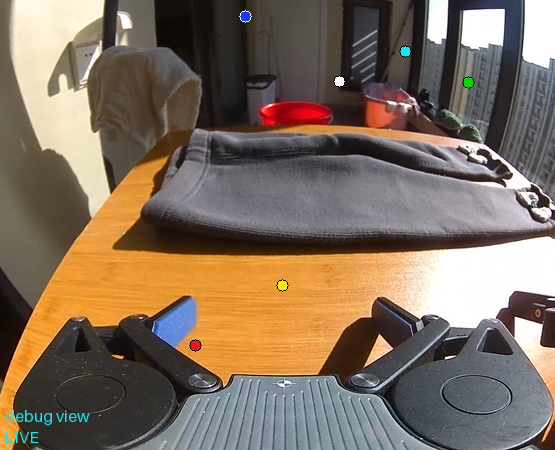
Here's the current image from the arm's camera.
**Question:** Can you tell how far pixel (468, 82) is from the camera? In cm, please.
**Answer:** 134.9

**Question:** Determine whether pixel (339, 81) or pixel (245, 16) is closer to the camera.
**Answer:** pixel (245, 16)

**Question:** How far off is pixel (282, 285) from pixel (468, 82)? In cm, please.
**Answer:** 203.1

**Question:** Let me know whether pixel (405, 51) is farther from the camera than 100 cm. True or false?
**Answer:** true

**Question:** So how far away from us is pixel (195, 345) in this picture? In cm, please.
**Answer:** 12.9

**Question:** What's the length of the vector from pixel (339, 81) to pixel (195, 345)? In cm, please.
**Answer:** 264.8

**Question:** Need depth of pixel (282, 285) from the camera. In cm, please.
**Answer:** 16.0

